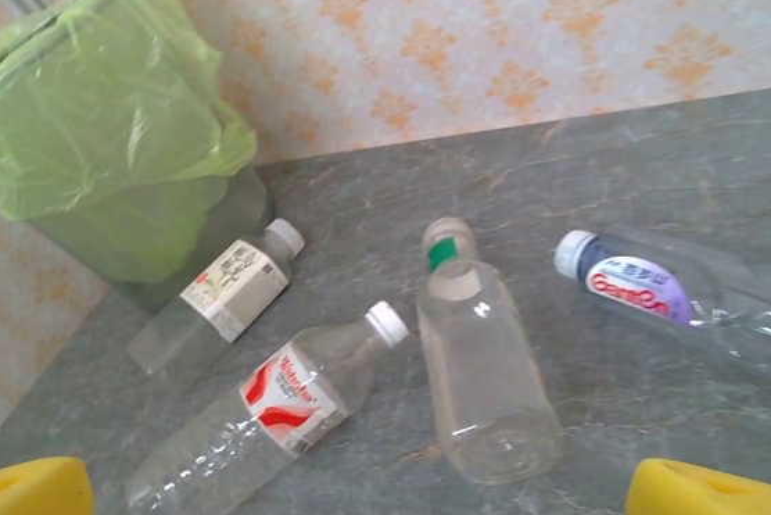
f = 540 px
If the camera may only move in a straight line, which of the purple-labelled bottle at (730, 306) or the small white-labelled bottle at (200, 325) is the longer trip to bump? Return JSON.
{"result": "the small white-labelled bottle"}
From the camera's view, which side of the purple-labelled bottle at (730, 306) should you push, right or left, to slide it away from the white-capped bottle at (314, 382)? Return JSON.
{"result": "left"}
If the image were flipped top-to-bottom, would the purple-labelled bottle at (730, 306) lie to the left or right of the white-capped bottle at (314, 382)? Return JSON.
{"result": "right"}
Which side of the image centre is crowded by the small white-labelled bottle at (200, 325), right or left? Return JSON.
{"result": "left"}
To separate the small white-labelled bottle at (200, 325) from the gripper, is it good advice to move the small white-labelled bottle at (200, 325) toward the camera image's right? Return JSON.
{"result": "no"}
